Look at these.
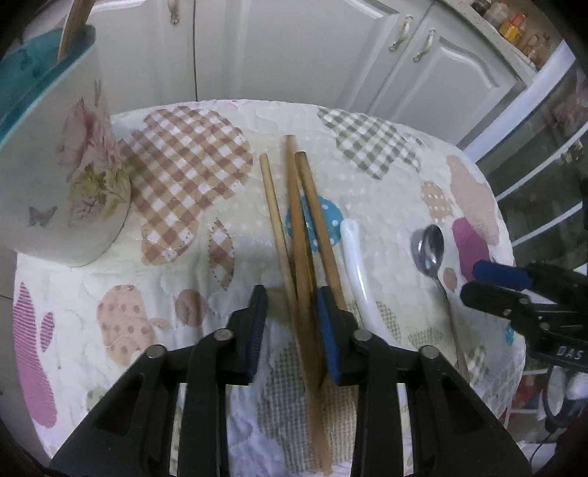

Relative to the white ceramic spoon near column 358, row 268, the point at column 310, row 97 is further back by 33 cm.
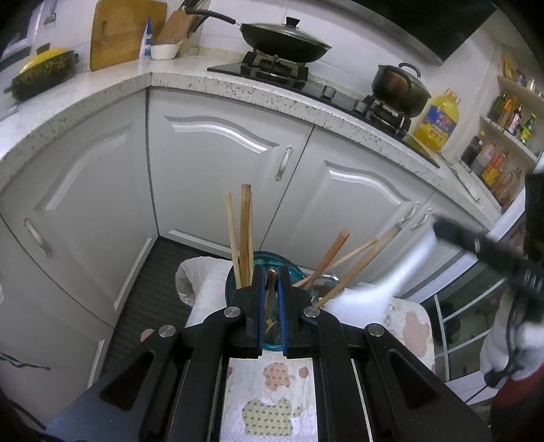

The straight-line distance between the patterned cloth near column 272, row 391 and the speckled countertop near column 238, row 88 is 58 cm.
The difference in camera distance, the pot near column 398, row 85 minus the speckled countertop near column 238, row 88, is 10 cm.
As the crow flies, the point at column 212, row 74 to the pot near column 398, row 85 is 58 cm.
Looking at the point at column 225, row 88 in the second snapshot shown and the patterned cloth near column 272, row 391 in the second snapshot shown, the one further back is the point at column 225, row 88 in the second snapshot shown.
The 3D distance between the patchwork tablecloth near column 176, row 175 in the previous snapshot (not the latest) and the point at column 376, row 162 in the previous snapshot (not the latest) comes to 17 cm.
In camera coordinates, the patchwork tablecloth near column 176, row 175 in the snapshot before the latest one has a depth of 14 cm.
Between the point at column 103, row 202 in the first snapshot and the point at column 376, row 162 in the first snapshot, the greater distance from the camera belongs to the point at column 376, row 162 in the first snapshot.
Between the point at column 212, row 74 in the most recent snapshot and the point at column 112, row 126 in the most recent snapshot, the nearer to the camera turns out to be the point at column 112, row 126 in the most recent snapshot.
